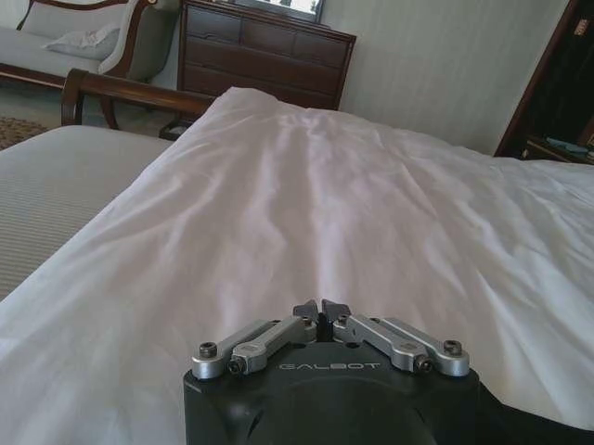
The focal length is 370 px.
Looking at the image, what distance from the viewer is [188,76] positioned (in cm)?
249.7

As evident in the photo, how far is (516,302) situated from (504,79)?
318.8cm

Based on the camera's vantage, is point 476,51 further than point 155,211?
Yes

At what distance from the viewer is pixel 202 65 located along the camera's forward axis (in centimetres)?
246.8

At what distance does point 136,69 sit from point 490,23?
2608mm

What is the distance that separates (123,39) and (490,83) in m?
2.743

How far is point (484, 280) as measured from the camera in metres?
0.460

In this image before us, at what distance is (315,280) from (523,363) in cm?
21.6

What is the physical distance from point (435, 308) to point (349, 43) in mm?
2435

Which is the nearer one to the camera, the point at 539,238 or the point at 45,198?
the point at 539,238

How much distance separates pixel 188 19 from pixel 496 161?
2091mm

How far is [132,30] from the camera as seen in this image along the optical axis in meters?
2.132

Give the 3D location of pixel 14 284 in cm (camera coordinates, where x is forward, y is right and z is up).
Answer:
(52.4, -40.9, -8.1)

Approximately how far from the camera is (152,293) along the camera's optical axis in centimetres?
29.8

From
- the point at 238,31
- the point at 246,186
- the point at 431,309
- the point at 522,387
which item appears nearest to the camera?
the point at 522,387

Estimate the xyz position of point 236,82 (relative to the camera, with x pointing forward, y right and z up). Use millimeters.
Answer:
(2525, -430, 1009)

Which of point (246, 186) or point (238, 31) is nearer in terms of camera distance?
point (246, 186)

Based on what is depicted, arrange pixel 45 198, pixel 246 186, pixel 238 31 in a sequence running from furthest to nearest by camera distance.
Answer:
pixel 238 31
pixel 45 198
pixel 246 186

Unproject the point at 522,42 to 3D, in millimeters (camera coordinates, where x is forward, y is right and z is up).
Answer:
(2843, 1748, 1455)

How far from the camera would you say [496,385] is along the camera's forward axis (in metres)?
0.324

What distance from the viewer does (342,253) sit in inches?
17.13

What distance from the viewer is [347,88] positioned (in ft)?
9.857

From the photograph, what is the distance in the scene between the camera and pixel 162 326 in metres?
0.274
